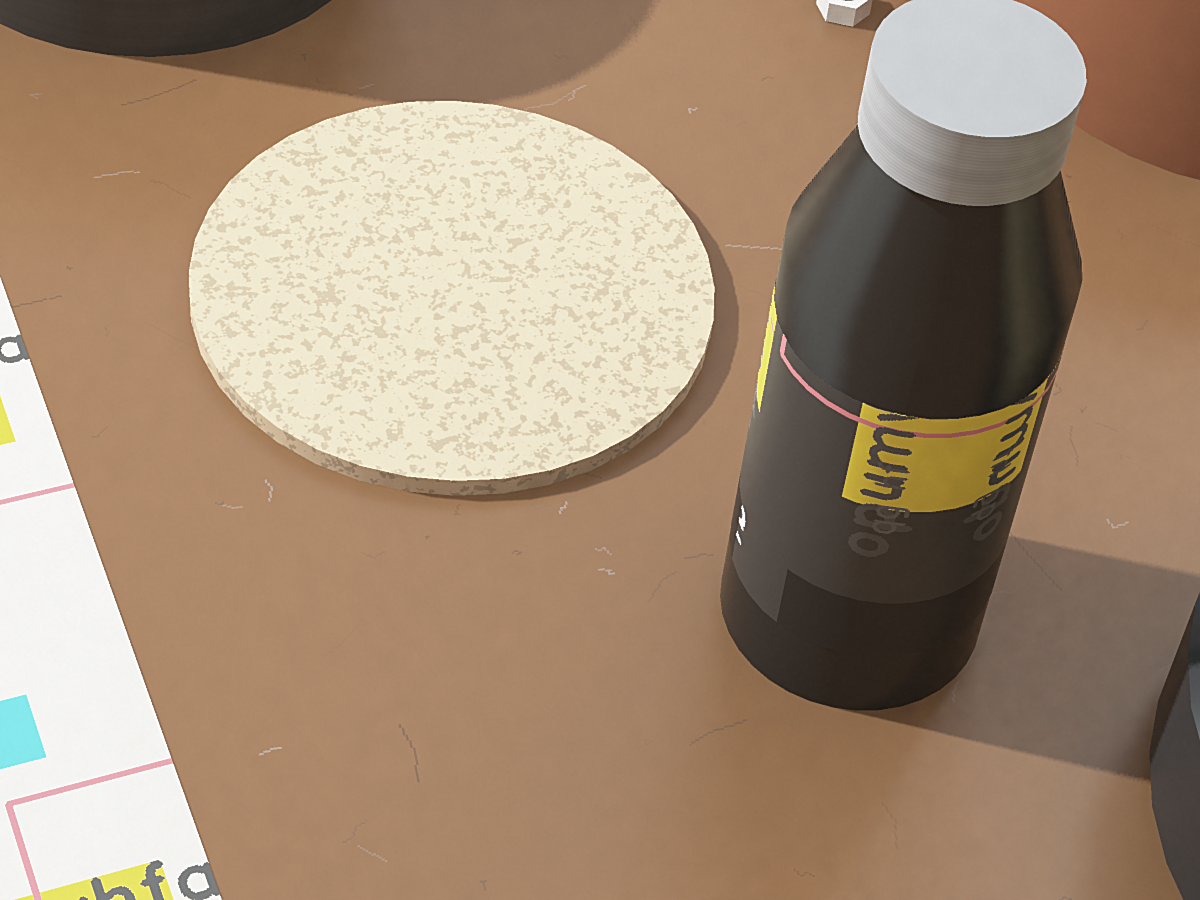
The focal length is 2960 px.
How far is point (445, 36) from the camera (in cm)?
58.8
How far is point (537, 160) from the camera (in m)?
0.561
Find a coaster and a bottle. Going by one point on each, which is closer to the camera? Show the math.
Coaster: pixel (451, 297), depth ≈ 53.6 cm
Bottle: pixel (908, 360), depth ≈ 42.5 cm
Compare the depths: 42.5 < 53.6
Closer: bottle
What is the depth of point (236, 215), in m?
0.545
